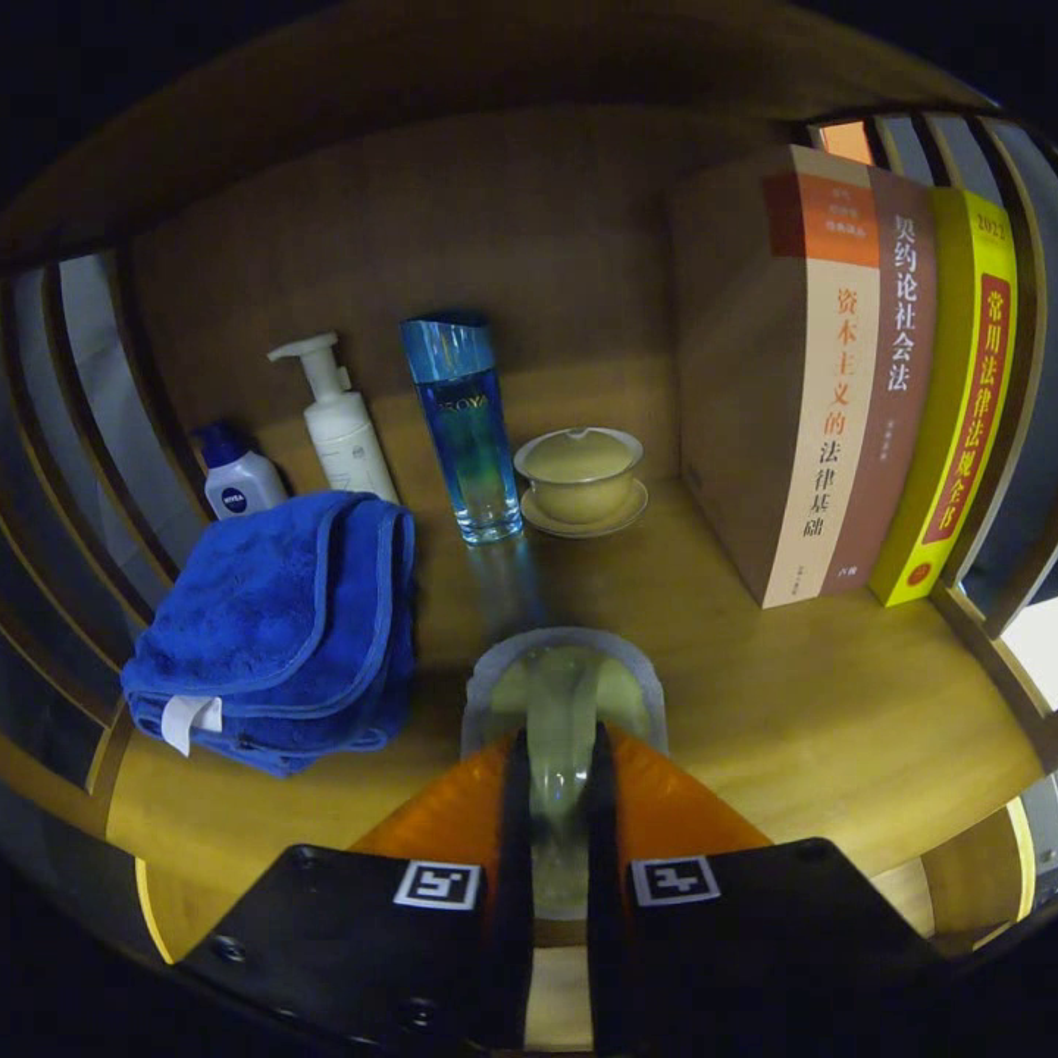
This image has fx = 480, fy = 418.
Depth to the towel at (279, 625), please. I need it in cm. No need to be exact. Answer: 20cm
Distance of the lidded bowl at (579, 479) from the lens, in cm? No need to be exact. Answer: 31cm
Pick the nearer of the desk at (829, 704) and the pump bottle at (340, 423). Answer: the desk
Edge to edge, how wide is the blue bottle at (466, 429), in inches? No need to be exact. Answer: 2in
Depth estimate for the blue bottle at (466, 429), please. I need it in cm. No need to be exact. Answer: 30cm
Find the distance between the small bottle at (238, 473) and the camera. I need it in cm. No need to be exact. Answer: 32cm
